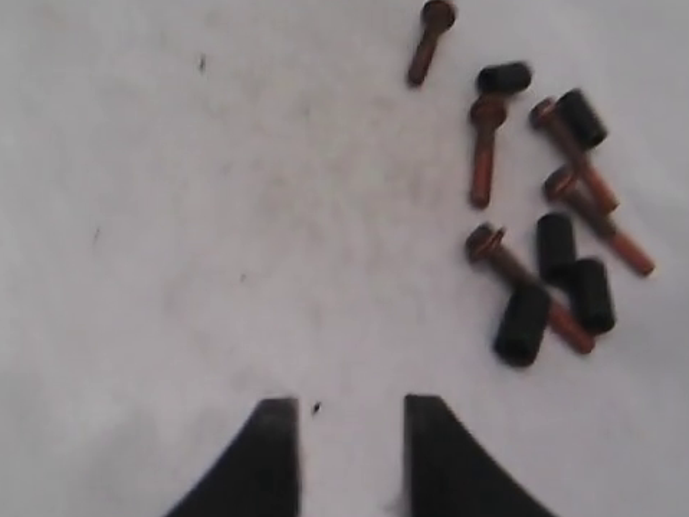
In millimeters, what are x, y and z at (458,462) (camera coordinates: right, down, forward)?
(15, 26, 93)

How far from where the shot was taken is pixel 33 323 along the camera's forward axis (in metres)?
0.210

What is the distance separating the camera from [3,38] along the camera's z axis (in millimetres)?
253

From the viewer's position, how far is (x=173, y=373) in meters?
0.216

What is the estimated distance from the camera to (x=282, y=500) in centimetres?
10.1

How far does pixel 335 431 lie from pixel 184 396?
0.158 feet

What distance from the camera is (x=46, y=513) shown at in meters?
0.189

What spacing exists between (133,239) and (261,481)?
15.8 cm

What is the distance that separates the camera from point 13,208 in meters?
0.224

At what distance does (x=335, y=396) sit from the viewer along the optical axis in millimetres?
230

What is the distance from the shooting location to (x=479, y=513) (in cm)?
8.1

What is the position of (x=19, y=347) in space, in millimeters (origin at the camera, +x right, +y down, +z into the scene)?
(-93, 26, 205)

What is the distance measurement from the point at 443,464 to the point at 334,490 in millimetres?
133

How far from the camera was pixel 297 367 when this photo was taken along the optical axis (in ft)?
0.753

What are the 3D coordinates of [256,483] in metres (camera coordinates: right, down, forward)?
(-0.011, 0.028, 0.088)
